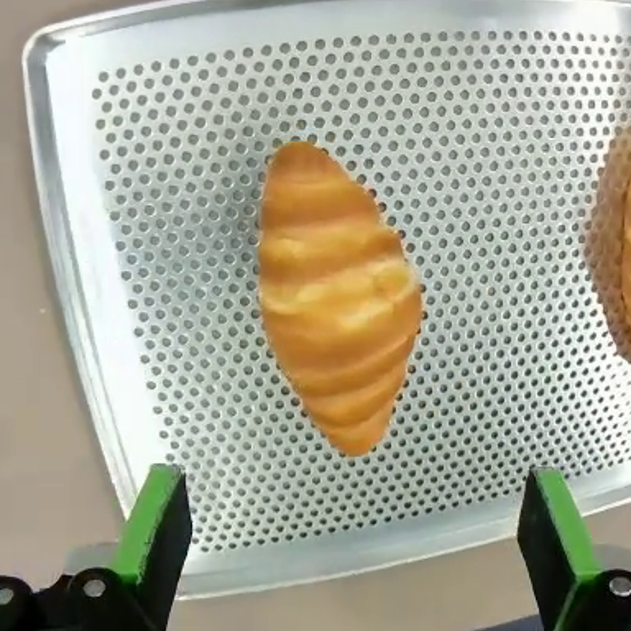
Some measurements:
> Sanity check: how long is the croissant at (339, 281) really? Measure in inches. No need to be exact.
I'd say 5 inches.
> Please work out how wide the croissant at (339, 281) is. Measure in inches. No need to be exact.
Probably around 3 inches.
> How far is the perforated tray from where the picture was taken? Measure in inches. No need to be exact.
The camera is 10 inches from the perforated tray.
